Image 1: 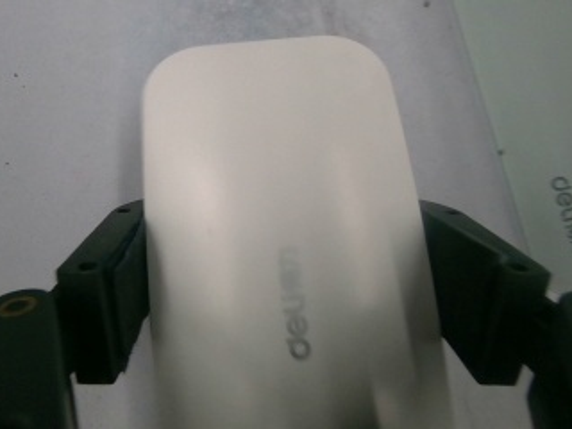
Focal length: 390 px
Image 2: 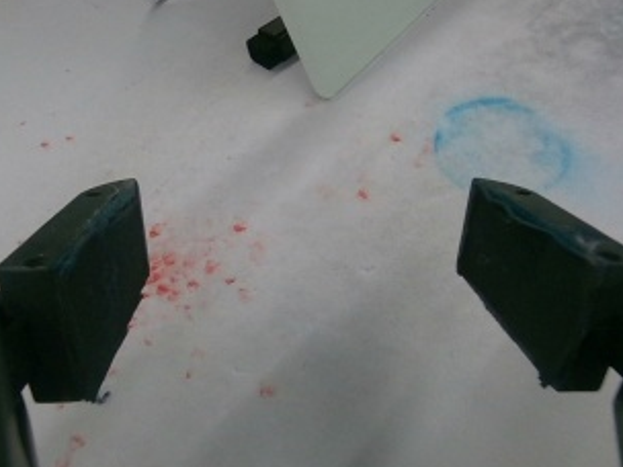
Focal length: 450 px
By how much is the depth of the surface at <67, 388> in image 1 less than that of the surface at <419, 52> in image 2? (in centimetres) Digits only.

15.3

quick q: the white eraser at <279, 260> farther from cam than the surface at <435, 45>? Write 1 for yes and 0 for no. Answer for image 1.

0

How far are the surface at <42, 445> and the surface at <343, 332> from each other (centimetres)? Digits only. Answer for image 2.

9.6

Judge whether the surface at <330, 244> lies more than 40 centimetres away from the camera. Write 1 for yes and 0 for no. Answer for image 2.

0

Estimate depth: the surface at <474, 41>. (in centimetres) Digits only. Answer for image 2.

20.0

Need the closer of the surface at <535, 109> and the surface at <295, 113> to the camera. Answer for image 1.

surface at <295, 113>

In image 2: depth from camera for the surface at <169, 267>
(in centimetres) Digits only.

15.6

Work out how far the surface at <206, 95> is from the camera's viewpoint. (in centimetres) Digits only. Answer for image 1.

8.6

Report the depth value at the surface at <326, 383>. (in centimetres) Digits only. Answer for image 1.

8.2

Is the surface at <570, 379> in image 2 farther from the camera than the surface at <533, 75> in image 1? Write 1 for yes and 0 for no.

0

